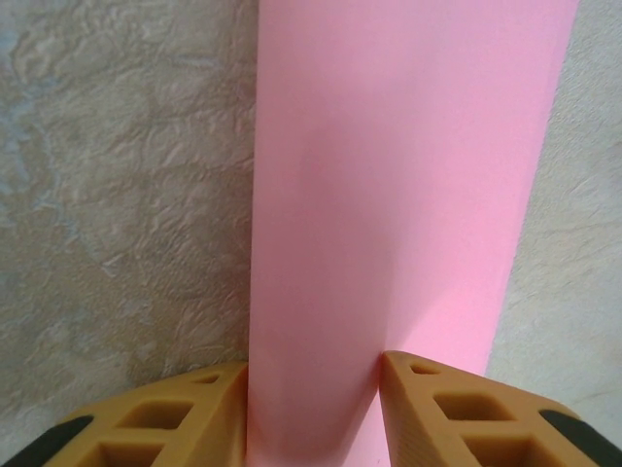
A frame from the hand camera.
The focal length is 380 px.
Q: Check the photo: how much farther is the spot at pixel x=478, y=113 than the spot at pixel x=62, y=139?
[1] 14 mm
[2] 28 mm
[3] 54 mm
A: 2
Q: At what distance from the camera does the spot at pixel x=602, y=334 appear?
[1] 162 mm
[2] 338 mm
A: 1
Q: Need depth of the spot at pixel x=317, y=226 from the camera.
[1] 74 mm
[2] 105 mm
A: 1
Q: Depth of the spot at pixel x=344, y=438 from the viewer?
[1] 45 mm
[2] 87 mm
[3] 170 mm
[4] 23 mm
A: 2
Q: Where along the depth axis is the spot at pixel x=262, y=176, counting from the camera?
[1] 50 mm
[2] 72 mm
A: 2
Q: What is the depth value of the spot at pixel x=481, y=363?
[1] 128 mm
[2] 90 mm
A: 1
